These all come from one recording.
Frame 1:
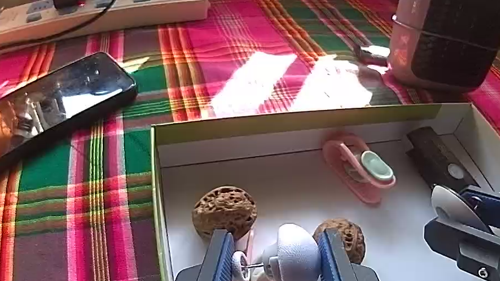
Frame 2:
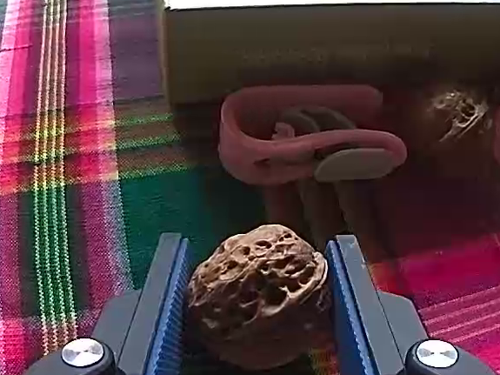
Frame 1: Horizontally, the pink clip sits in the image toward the right.
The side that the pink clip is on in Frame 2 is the right.
